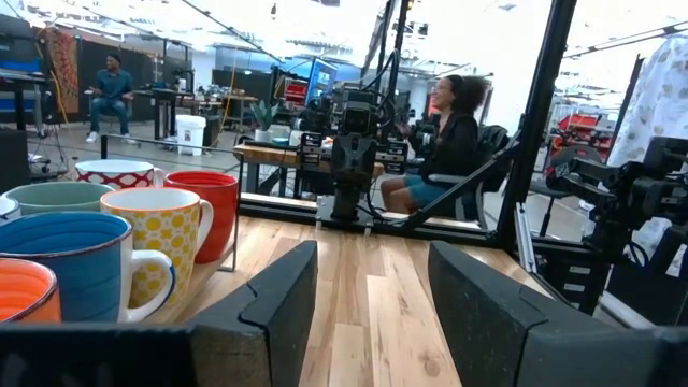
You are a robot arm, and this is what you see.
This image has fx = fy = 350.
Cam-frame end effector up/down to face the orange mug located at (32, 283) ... Down
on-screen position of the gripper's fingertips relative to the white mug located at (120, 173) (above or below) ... Below
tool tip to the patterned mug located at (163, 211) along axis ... 18.6 centimetres
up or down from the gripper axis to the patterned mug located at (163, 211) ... Down
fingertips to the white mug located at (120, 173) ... 41.3 centimetres
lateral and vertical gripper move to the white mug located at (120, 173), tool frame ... Left by 28.0 centimetres, down by 5.9 centimetres
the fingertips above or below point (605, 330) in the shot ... Above
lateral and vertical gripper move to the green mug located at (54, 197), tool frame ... Left by 30.6 centimetres, down by 6.4 centimetres
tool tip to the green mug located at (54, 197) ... 38.8 centimetres
